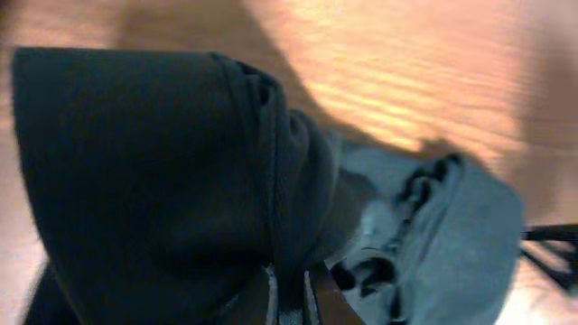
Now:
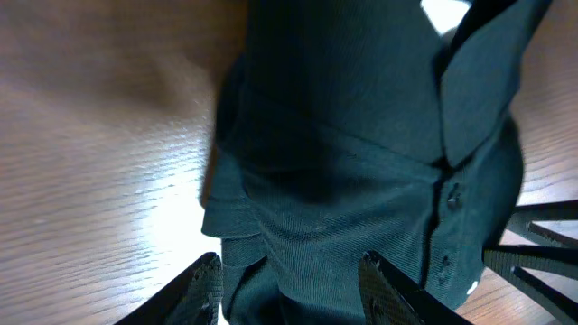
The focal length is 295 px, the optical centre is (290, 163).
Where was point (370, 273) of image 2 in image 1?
on the gripper
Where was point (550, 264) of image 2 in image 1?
moved
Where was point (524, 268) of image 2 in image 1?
moved
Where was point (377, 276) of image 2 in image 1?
on the gripper
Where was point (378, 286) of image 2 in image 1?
on the gripper
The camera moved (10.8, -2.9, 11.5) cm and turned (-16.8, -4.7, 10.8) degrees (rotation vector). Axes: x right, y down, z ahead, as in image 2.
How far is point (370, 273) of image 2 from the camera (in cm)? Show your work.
Match in image 1: it moves with the camera, so can't triangulate
Depth ≈ 8.3 cm
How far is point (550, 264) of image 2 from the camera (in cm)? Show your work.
Match in image 1: it moved, so can't triangulate
Depth ≈ 14.3 cm
